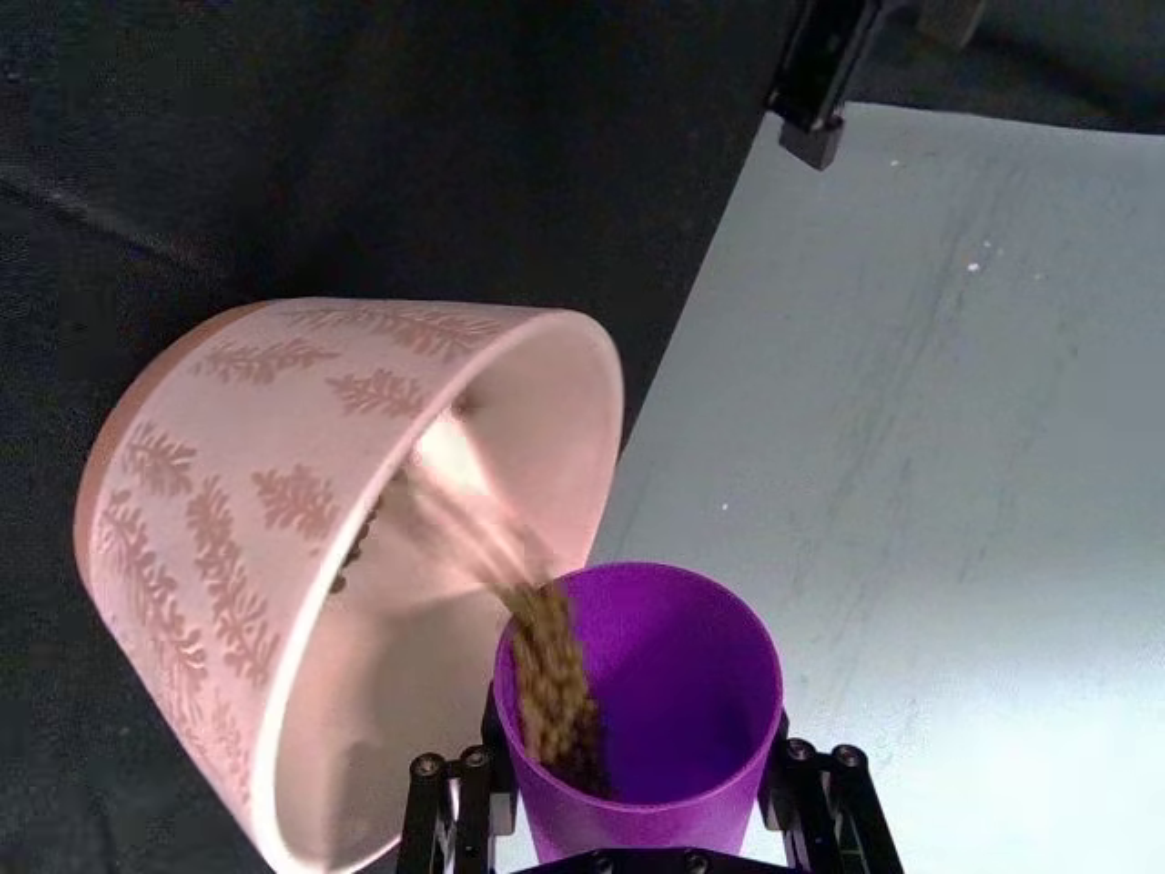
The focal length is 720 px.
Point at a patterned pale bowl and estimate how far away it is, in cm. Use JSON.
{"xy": [248, 454], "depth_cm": 12.6}
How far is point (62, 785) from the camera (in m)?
0.182
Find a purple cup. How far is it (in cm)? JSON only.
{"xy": [681, 660], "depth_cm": 16.4}
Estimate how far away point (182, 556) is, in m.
0.126
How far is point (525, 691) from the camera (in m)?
0.154
